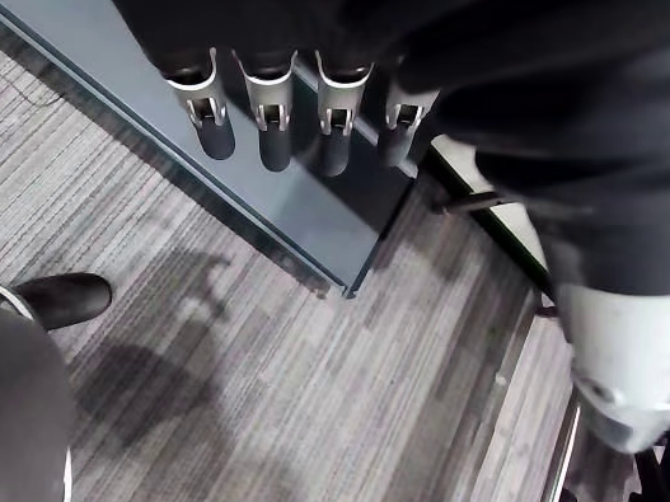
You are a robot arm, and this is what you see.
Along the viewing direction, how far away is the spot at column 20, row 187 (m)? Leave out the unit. 0.494
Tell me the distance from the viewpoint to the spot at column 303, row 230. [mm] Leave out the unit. 533
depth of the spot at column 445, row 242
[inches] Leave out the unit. 34.0
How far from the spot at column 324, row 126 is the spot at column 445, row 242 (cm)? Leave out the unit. 75.6
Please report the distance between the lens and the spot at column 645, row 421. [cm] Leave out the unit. 10.7
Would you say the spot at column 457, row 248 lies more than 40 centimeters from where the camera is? yes
